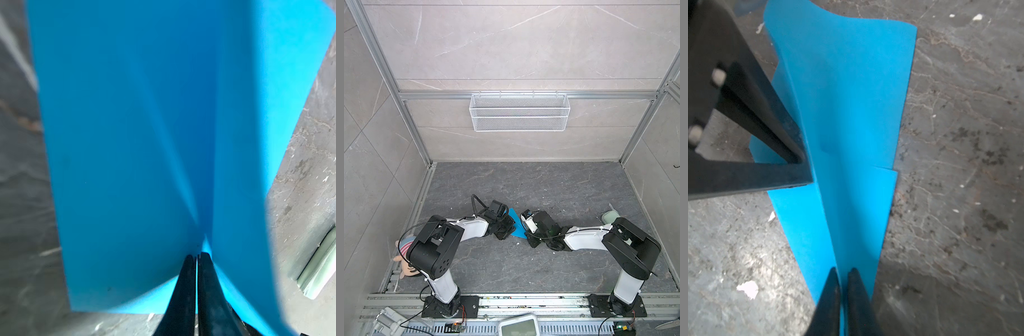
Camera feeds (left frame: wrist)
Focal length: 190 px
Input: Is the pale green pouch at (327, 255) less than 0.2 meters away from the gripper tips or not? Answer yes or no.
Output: no
